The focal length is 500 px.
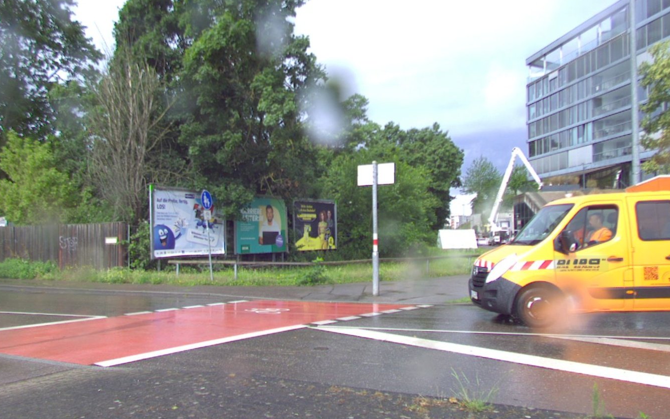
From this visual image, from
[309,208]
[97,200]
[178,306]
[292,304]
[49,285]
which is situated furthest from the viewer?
[309,208]

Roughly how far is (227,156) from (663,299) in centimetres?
1499

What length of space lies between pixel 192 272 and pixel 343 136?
79.5 feet

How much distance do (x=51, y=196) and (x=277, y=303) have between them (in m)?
14.2

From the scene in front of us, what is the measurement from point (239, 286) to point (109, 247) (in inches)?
228

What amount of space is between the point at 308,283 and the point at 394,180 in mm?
4492

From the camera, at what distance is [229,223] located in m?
23.0

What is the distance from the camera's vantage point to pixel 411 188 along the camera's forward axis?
1184 inches

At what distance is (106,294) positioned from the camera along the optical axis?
13.9 meters

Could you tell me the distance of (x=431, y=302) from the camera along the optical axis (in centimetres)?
1215

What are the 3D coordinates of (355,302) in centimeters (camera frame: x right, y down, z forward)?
(48, 221, 1223)

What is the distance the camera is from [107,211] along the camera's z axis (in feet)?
73.5

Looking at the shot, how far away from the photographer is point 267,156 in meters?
21.0

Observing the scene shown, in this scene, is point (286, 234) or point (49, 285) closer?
point (49, 285)

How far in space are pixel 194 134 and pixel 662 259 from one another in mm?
15824

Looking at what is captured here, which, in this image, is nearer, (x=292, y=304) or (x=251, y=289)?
(x=292, y=304)

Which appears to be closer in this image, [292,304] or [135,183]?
[292,304]

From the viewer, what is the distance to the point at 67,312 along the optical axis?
58.9 feet

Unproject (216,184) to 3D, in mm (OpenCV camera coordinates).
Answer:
(-4751, -956, 19500)

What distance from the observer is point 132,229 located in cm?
1853

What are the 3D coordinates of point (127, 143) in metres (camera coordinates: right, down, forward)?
(-7.57, -2.36, 17.68)

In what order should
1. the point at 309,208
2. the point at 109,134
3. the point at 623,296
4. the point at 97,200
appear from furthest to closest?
the point at 309,208 > the point at 97,200 > the point at 109,134 > the point at 623,296

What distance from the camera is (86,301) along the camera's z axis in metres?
17.1
